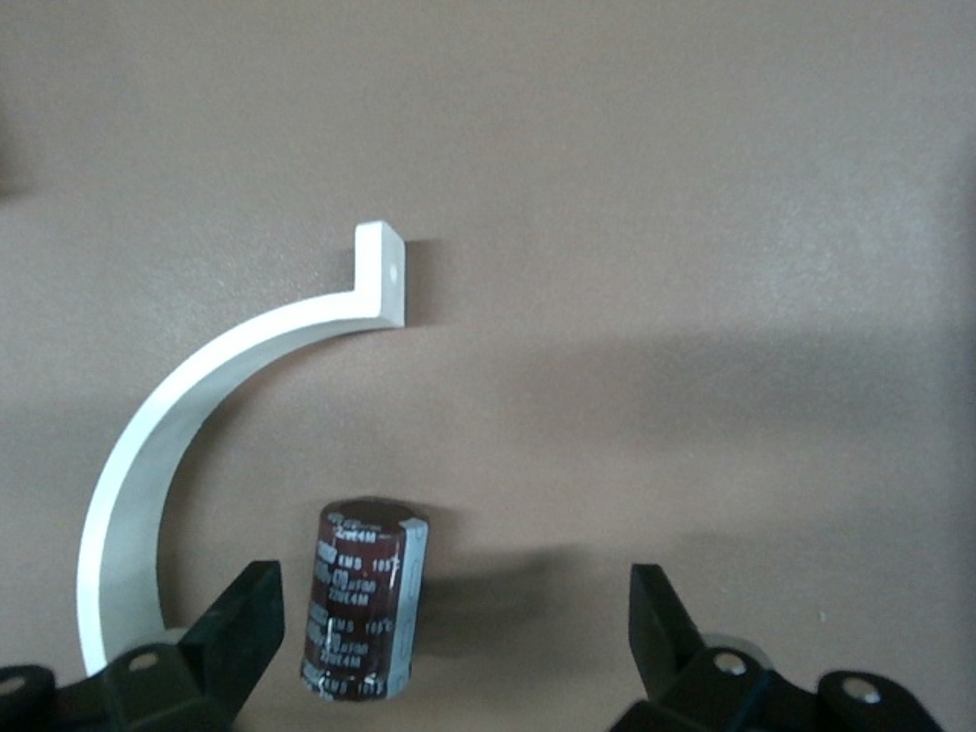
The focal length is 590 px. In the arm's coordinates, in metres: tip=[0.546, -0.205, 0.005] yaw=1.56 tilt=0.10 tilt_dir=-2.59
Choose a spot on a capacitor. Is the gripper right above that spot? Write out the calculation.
Capacitor: pixel (363, 600)
Where the gripper would land: (460, 579)
Offset right in the image ≈ -0.021 m
Offset up in the image ≈ 0.006 m, after correcting for the viewing angle (in raw pixels, the point is below the landing spot)
Image right, in the arm's axes = (cos(yaw), sin(yaw)) = (cos(1.56), sin(1.56)) = (0.011, 1.000)
Image up, in the arm's axes = (-sin(yaw), cos(yaw)) = (-1.000, 0.011)
Move = offset right × image right + offset up × image up = -0.021 × (0.011, 1.000) + 0.006 × (-1.000, 0.011) = (-0.006, -0.021) m
New position = tip + move = (0.546, -0.205) + (-0.006, -0.021) = (0.540, -0.226) m
Length of the move = √((-0.006)² + (-0.021)²) = 0.022 m
Lined up (within 0.02 m)? 0.022 ≥ 0.02, so no
